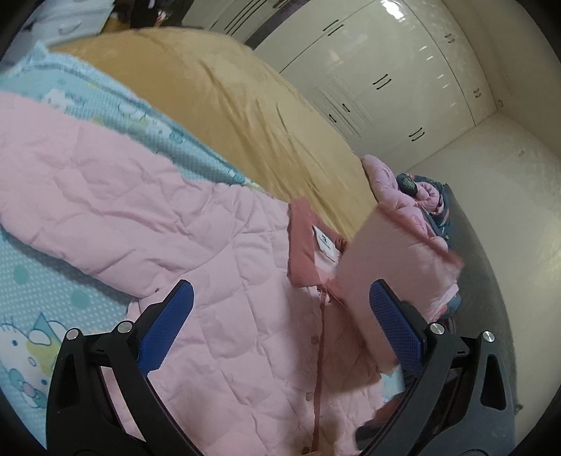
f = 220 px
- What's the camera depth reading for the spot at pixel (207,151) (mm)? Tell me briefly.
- 359 millimetres.
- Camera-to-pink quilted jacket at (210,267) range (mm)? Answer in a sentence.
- Its depth is about 247 millimetres.
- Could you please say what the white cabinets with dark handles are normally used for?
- They are normally used for storing things such as clothes or household items.
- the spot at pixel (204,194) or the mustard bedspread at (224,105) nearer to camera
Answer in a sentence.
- The spot at pixel (204,194) is nearer.
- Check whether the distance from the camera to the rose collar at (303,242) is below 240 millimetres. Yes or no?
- no
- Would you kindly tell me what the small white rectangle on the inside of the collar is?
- It is a label sewn into the garment.
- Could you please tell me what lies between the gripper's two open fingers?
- Part of a pink garment
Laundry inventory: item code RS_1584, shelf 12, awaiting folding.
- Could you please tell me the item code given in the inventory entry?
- RS_1584
